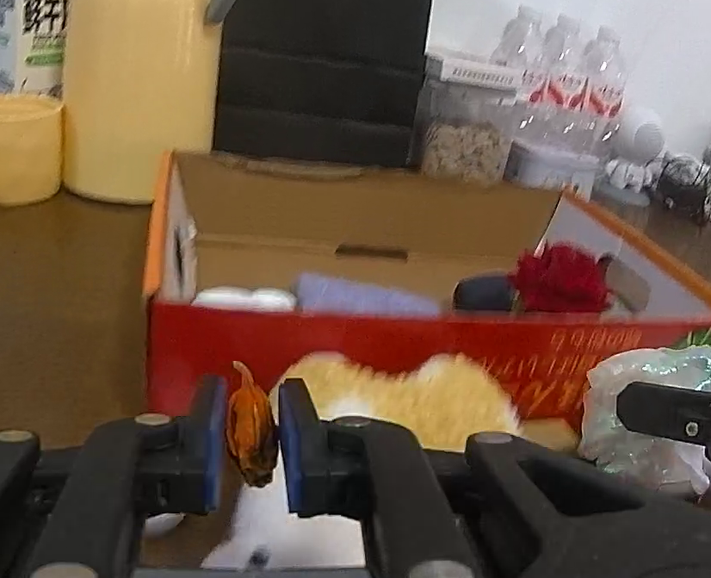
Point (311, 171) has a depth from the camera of 46.1 cm.
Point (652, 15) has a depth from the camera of 79.8 cm.
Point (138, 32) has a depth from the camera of 45.9 cm.
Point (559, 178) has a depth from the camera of 72.8 cm.
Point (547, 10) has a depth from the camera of 77.0 cm.
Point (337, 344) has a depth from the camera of 26.3 cm.
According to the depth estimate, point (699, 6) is 80.4 cm from the camera.
